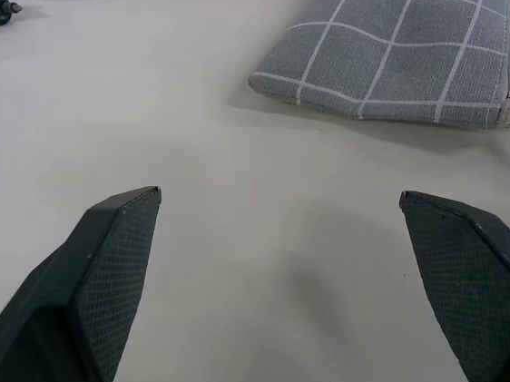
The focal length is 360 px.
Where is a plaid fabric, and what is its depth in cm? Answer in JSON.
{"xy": [400, 39], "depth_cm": 21.1}
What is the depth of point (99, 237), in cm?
6.7
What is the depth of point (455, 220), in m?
0.08
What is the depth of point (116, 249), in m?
0.07
